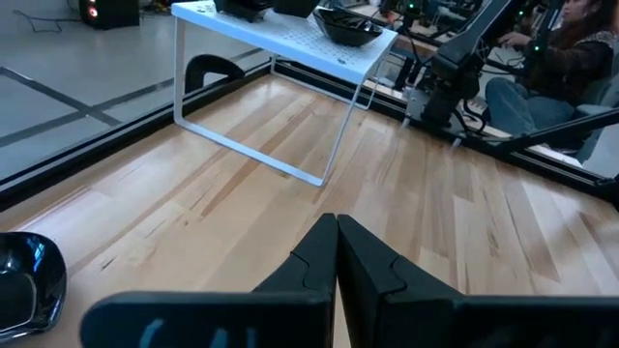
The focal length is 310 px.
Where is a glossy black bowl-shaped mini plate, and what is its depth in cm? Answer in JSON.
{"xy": [346, 28], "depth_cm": 37.1}
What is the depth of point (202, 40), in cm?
321.2
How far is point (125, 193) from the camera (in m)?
0.316
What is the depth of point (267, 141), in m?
0.461
